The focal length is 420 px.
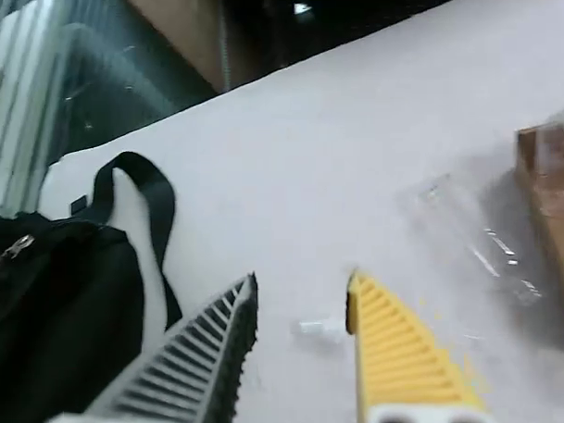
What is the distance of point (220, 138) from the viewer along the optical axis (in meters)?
0.52

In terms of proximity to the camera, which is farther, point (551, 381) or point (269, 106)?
point (269, 106)

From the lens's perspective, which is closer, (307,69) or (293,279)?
(293,279)

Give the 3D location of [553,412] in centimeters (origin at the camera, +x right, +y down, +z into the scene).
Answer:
(18.1, 13.4, 27.4)

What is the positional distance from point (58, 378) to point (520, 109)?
0.46 metres

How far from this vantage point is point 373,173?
0.41 metres

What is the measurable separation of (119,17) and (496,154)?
912mm

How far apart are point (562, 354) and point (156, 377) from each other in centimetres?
30.4

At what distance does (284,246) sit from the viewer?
41.4 cm

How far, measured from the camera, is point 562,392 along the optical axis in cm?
27.7

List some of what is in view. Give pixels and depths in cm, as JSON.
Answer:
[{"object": "black bag", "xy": [55, 300], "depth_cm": 37.8}]

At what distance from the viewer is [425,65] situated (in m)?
0.45

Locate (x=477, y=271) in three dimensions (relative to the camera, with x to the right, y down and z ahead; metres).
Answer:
(0.157, 0.048, 0.334)

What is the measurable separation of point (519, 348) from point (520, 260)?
0.07m

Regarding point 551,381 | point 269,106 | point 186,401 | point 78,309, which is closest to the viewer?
point 186,401

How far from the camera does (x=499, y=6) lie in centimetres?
44.2

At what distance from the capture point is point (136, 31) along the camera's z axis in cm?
101.7

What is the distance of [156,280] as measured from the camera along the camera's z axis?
0.45 m
